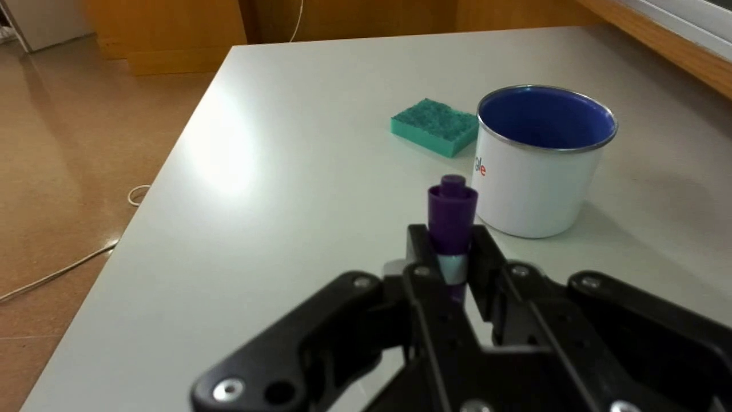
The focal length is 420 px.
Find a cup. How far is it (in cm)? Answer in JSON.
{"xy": [532, 183], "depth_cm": 30.9}
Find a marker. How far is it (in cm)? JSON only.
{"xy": [452, 214], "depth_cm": 15.4}
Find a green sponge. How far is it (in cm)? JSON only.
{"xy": [434, 125], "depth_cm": 45.7}
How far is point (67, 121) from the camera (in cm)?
217.6
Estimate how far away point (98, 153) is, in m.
1.929
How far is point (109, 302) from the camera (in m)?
0.304
